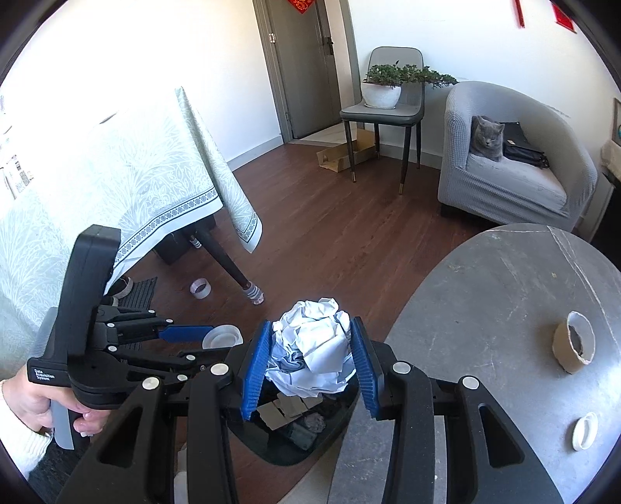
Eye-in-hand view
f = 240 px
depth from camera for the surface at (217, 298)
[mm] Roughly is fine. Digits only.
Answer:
885
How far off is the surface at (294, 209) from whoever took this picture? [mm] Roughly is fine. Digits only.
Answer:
1239
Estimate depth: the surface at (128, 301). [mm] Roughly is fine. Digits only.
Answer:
947
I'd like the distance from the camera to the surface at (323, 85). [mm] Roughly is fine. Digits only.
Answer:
2031
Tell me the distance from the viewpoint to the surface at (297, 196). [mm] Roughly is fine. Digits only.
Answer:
1325
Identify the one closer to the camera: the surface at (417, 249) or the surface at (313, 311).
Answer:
surface at (313, 311)
